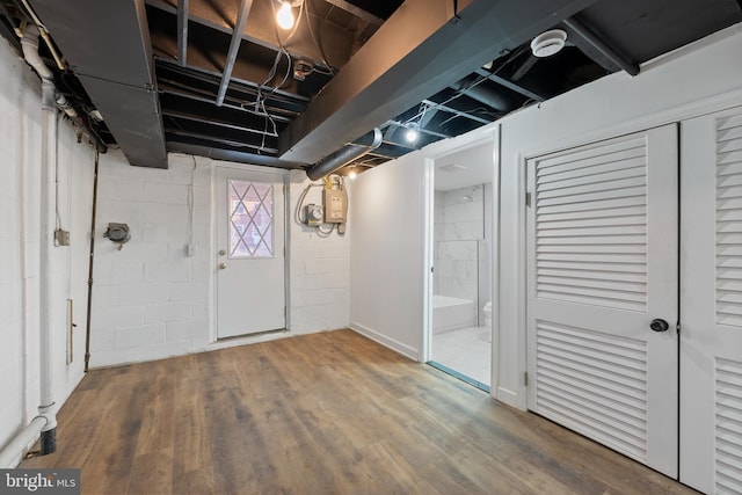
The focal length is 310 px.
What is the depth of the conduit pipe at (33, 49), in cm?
147.7
